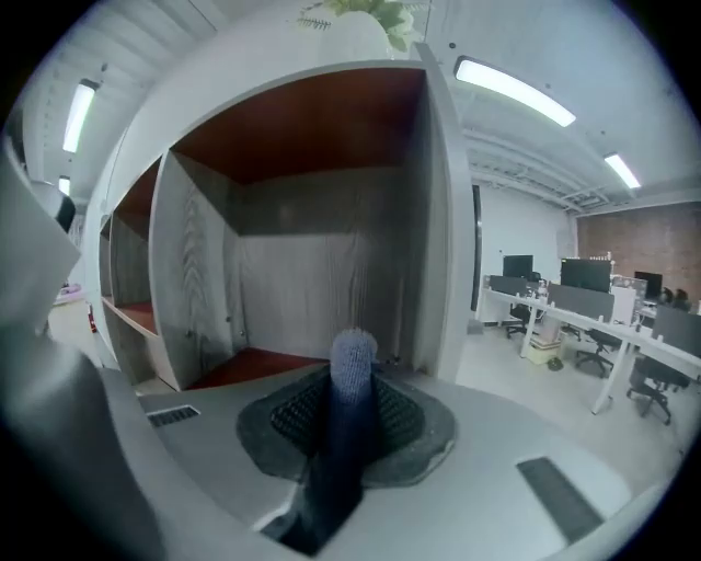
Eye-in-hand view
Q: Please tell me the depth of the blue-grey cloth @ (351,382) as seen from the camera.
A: 3.4 inches
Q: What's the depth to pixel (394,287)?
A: 7.9 inches
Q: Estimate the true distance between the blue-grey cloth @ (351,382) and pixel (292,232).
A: 7.6 inches
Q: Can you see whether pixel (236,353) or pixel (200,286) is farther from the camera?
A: pixel (236,353)
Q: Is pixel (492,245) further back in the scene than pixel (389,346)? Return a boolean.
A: true
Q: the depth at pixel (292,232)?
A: 8.3 inches
